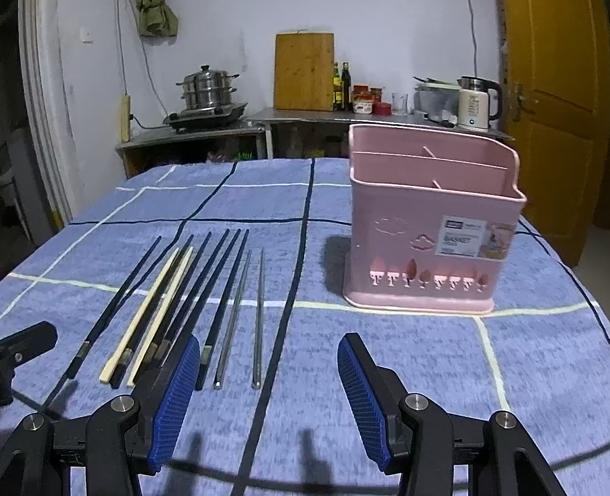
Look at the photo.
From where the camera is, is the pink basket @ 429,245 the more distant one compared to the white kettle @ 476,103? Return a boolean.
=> false
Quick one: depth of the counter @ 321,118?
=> ~48.2 inches
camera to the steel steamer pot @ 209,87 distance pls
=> ~51.2 inches
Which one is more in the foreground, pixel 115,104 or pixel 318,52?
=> pixel 115,104
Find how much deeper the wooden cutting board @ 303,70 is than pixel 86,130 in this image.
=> ~15.9 inches
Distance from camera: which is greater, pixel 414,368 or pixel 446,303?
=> pixel 446,303
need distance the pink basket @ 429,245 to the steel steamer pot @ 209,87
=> ~55.2 inches
